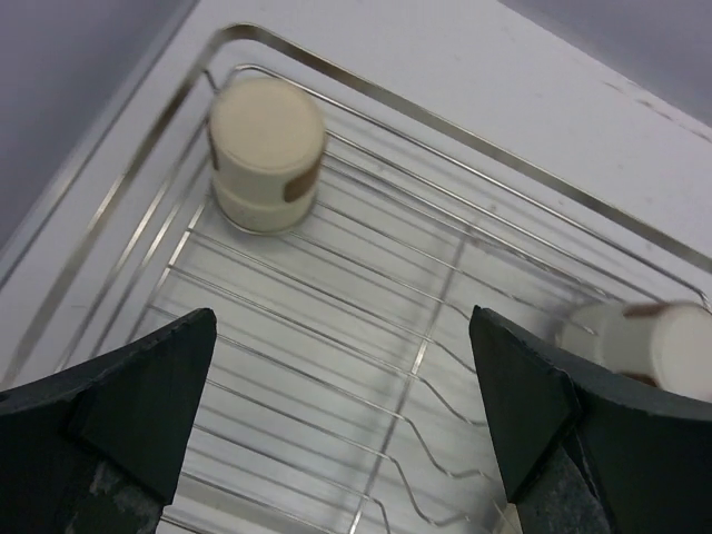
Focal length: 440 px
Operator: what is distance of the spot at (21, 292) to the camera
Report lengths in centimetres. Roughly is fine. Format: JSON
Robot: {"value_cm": 31}
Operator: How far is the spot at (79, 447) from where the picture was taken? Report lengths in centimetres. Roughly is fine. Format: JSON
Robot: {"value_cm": 8}
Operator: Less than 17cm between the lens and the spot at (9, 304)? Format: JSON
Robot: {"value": false}
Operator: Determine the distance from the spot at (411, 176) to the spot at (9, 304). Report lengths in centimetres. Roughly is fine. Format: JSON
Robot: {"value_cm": 32}
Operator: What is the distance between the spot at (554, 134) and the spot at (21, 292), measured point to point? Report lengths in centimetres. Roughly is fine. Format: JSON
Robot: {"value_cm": 47}
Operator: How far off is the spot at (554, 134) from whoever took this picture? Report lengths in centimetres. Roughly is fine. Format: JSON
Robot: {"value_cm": 42}
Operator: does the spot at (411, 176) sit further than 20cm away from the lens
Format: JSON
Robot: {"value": true}
